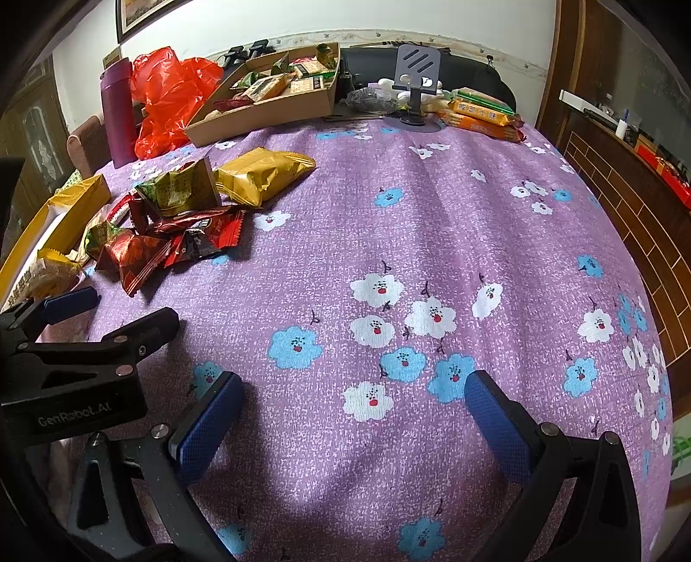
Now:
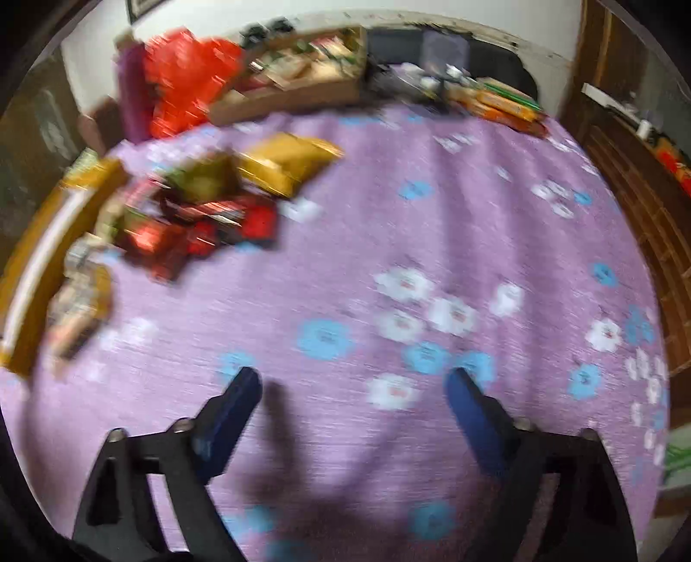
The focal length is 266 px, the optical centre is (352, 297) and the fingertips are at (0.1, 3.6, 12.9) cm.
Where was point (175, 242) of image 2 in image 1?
[150, 256]
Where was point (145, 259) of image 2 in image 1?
[122, 273]
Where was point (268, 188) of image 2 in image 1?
[242, 201]
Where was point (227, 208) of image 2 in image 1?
[202, 221]
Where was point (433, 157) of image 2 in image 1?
[407, 165]
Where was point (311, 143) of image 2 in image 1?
[285, 156]
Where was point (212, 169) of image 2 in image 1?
[189, 184]
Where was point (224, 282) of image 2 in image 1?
[196, 294]
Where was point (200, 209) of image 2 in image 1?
[176, 223]
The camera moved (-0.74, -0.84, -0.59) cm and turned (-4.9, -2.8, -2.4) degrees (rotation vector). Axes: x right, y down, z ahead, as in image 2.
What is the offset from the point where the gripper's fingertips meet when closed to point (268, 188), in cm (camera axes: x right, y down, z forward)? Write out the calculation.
Match in image 1: (242, 201)
Lens distortion: large, but it has little effect on this depth
Without the rotation = (242, 201) rotated by (4.9, 2.8, 2.4) degrees = (258, 172)
Parallax in y = 172 - 188 = -16 px
Pixels from centre = 172 - 297 = -125 px
Depth = (focal length * move down - pixels from centre * move ahead) / parallax = (266 * (-0.84) - (-125) * (-0.59)) / (-16) = (-223.44 - 73.75) / (-16) = -297.19 / (-16) = 18.6 cm
Right of the camera ~ -6.4 cm
Down from the camera ~ -8.4 cm
From the fingertips = (right, down, depth) - fingertips = (-6.4, -8.4, 18.6) - (0.1, 3.6, 12.9) = (-6.5, -12.0, 5.7) cm
Between the fingers? no
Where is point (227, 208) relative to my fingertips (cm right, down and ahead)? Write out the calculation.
Match in image 1: (202, 221)
Lens distortion: too large to triangulate
Estimated depth ~ 15.5 cm
Right of the camera ~ -8.2 cm
Down from the camera ~ -5.8 cm
From the fingertips = (right, down, depth) - fingertips = (-8.2, -5.8, 15.5) - (0.1, 3.6, 12.9) = (-8.3, -9.4, 2.6) cm
Between the fingers? no
